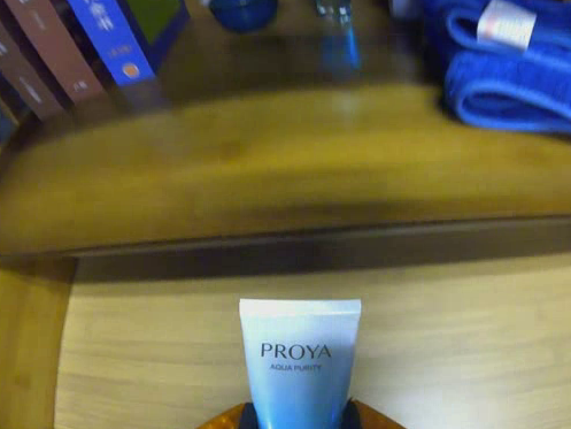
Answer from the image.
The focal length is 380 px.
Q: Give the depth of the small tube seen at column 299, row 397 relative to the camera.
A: 12 cm
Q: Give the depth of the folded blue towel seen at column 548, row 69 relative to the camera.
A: 17 cm
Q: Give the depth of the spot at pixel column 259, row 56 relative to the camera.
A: 30 cm
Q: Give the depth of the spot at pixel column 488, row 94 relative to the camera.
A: 19 cm
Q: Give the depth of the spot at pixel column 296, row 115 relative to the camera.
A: 24 cm
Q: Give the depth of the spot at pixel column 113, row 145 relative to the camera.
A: 26 cm
